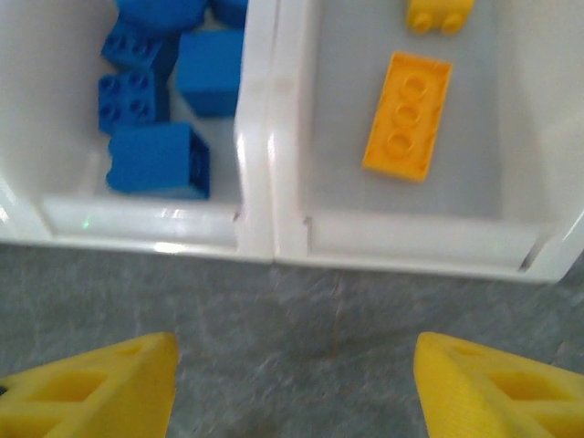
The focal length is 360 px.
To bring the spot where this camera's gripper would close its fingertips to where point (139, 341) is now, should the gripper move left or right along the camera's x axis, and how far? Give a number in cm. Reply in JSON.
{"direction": "left", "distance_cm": 3.8}

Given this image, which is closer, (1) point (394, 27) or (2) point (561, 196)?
(2) point (561, 196)

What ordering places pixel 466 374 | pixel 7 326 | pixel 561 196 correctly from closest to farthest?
pixel 466 374, pixel 561 196, pixel 7 326

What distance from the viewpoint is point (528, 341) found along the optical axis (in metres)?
0.170

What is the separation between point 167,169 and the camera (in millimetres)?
166

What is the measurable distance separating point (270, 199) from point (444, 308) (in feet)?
0.353

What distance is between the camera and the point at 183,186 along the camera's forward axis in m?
0.166

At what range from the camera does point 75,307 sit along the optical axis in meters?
0.194

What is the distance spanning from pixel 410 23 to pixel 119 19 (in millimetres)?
163

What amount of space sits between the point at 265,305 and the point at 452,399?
0.401 ft

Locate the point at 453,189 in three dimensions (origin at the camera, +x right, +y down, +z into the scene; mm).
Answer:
(82, -14, 185)

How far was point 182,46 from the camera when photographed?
0.586 feet

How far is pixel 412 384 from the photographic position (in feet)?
0.563

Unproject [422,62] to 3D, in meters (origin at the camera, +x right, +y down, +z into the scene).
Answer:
(0.067, -0.081, 0.187)

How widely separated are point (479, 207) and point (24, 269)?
9.91 inches

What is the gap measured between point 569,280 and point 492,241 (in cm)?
7.0

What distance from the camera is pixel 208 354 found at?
183mm

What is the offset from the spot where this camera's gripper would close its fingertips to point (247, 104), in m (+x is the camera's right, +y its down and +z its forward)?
(-0.016, -0.073, 0.026)

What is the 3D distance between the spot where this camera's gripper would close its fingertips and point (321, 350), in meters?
0.092

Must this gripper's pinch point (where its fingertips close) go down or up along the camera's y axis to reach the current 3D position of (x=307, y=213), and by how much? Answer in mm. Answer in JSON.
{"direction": "up", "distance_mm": 36}

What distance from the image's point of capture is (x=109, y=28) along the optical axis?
0.668 feet

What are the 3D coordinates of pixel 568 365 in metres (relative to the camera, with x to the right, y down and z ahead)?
(0.129, 0.071, 0.167)

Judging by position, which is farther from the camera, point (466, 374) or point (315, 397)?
point (315, 397)

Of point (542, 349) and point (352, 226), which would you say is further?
point (542, 349)

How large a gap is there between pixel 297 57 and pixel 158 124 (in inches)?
3.96

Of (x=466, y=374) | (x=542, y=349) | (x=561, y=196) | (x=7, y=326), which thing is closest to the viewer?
(x=466, y=374)

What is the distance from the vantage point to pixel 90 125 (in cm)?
19.5
